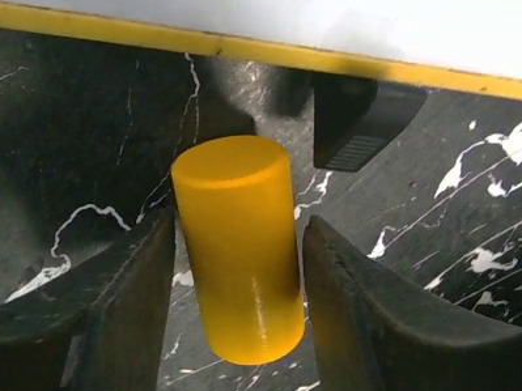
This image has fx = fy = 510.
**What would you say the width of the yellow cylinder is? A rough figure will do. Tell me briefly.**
Somewhere near 0.03 meters.

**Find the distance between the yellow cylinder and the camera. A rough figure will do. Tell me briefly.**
Close to 0.12 meters.

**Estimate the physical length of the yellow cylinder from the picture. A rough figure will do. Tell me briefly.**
It measures roughly 0.06 meters.

